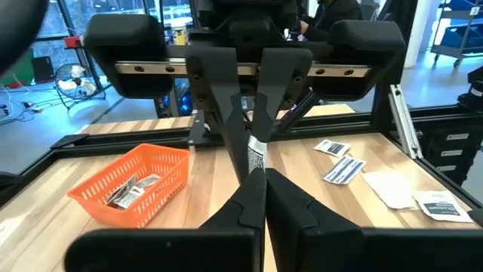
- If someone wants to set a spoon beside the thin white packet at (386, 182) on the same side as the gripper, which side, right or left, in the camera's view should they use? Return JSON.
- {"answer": "left"}
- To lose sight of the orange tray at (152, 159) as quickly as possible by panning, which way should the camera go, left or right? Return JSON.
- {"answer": "right"}
